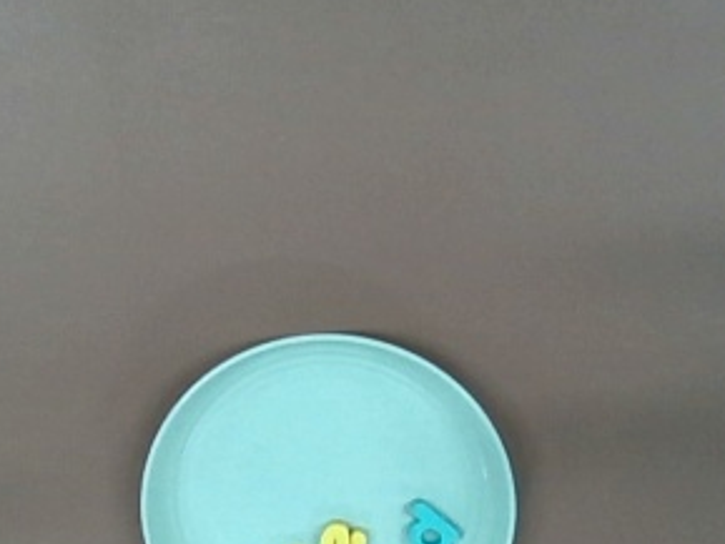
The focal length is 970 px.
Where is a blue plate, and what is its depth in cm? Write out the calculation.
Pixel: (307, 434)
Endpoints: (141, 506), (515, 506)
Span in the image = 515 − 141 = 374 px
True span ≈ 19.8 cm
Distance = focal length × true span / span in the image = 970 × 19.8 / 374 = 51.4 cm
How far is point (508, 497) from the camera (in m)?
0.507
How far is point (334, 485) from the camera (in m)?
0.531
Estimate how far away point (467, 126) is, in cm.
47.8
